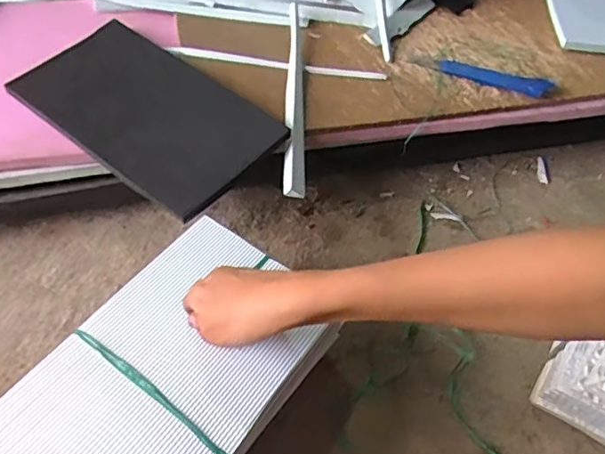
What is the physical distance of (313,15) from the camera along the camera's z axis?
71.7cm

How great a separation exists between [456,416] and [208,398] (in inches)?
10.24

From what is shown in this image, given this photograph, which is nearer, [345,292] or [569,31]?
[345,292]

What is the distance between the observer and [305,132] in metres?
0.602

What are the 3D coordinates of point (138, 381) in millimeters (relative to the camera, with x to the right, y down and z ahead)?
(-121, 113, 412)

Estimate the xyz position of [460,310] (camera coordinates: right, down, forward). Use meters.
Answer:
(0.091, 0.048, 0.317)

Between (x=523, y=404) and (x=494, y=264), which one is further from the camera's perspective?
(x=523, y=404)

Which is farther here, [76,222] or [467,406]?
[76,222]

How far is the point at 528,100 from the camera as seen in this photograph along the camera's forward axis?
0.641 m

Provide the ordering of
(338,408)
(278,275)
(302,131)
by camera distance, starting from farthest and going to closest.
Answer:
1. (302,131)
2. (338,408)
3. (278,275)

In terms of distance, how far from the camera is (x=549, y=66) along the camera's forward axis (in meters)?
0.695

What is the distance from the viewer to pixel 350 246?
645mm

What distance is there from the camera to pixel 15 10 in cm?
68.7

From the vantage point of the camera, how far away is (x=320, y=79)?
0.646 meters

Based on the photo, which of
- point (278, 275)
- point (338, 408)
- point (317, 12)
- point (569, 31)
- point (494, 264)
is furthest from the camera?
point (569, 31)

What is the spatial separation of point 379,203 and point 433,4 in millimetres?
288

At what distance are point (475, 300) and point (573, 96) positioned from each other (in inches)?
18.13

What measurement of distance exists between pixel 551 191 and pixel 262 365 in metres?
0.477

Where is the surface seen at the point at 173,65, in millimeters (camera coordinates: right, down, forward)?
(-150, -189, 644)

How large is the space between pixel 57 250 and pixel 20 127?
13.6 cm

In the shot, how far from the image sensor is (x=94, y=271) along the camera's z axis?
59.7 cm

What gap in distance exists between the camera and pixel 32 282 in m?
0.586

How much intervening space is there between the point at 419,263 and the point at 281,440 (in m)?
0.279
